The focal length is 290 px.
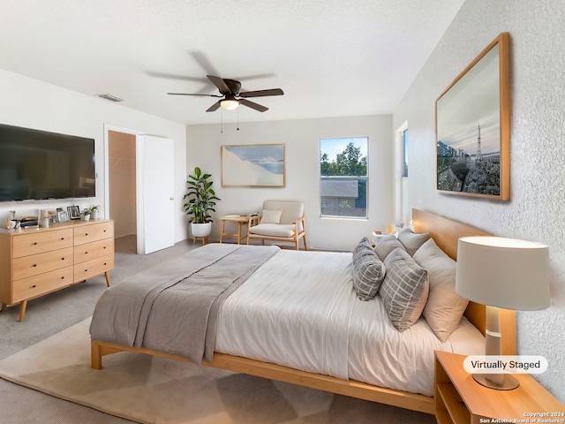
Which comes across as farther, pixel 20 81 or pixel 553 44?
pixel 20 81

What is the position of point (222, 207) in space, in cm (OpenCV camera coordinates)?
(-127, -10, 623)

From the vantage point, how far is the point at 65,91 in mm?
3775

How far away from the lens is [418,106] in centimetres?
315

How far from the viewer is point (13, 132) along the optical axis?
3.07 meters

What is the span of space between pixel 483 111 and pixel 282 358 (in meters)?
1.76

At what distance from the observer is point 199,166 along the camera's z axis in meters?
6.32

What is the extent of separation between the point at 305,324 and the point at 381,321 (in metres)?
0.41

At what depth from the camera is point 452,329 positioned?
148 centimetres

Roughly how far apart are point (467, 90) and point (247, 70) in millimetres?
2176

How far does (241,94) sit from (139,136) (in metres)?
2.66

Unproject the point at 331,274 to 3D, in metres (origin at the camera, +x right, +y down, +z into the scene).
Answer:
(0.40, 0.51, 2.41)

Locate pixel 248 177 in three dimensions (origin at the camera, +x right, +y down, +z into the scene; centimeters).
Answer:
(-70, -70, 602)

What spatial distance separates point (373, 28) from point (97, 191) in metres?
4.13

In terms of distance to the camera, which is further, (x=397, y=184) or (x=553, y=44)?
(x=397, y=184)

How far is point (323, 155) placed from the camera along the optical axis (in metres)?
5.66

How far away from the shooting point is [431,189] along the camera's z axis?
8.89ft

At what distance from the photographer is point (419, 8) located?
2.05m

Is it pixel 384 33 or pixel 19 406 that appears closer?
pixel 19 406

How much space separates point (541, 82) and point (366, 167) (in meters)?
4.31

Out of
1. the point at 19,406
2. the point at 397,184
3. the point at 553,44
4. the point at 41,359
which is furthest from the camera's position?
the point at 397,184

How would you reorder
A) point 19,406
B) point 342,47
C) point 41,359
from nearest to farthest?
1. point 19,406
2. point 41,359
3. point 342,47

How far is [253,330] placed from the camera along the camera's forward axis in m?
1.69
